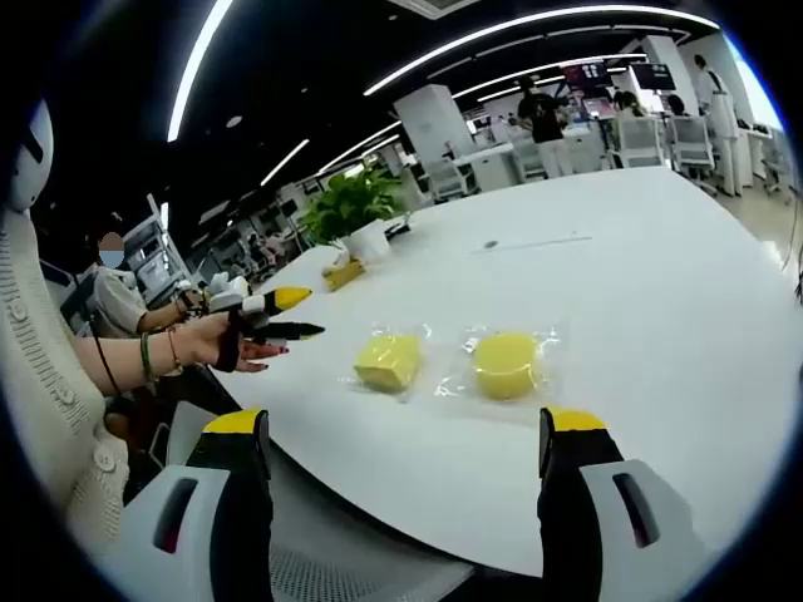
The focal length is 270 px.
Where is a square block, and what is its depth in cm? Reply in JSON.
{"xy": [388, 360], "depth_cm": 36.1}
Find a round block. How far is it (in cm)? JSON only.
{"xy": [505, 365], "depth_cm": 26.8}
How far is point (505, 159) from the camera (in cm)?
279.4
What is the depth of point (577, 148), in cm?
209.8
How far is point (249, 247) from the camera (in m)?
4.82
